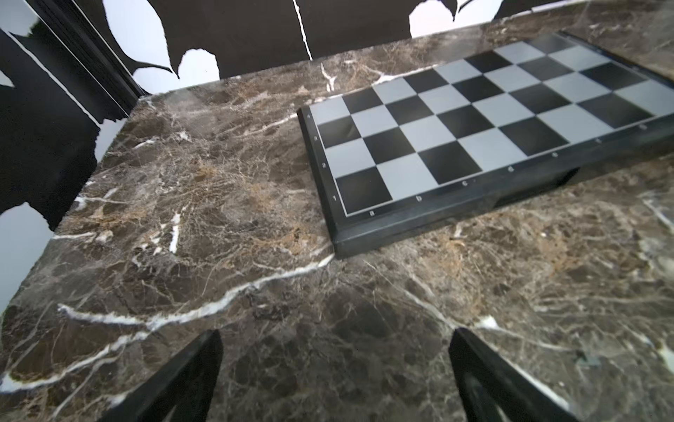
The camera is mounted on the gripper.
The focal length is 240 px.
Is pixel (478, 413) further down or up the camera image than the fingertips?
Down
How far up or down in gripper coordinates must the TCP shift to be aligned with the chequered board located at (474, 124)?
Up: 0.058m
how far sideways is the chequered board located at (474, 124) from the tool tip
Right: 0.110m
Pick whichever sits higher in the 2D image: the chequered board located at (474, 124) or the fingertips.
The chequered board located at (474, 124)
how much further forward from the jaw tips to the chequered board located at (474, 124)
0.125m
